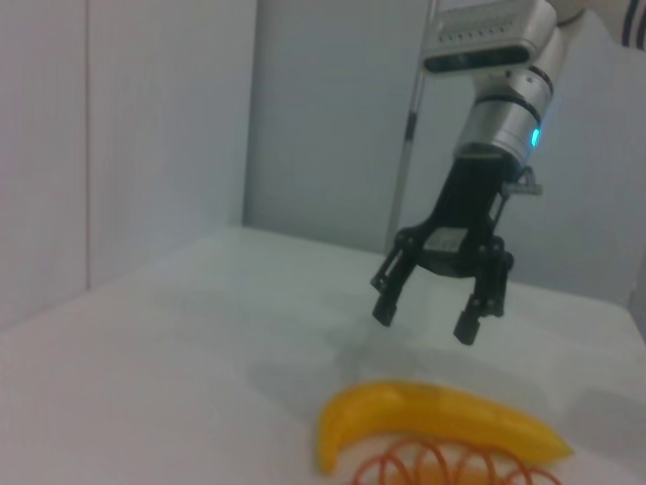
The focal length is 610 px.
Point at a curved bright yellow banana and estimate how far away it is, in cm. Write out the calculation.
Pixel: (375, 408)
Edge pixels: (318, 429), (535, 419)
Size in pixels = sqrt((535 - 318)^2 + (429 - 419)^2) = 217 px
Physical size ≈ 17.1 cm
Distance = focal length * physical size / size in pixels = 610 * 17.1 / 217 = 48.1 cm
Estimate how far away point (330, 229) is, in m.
0.983
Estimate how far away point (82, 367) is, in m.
0.537
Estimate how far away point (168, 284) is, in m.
0.734
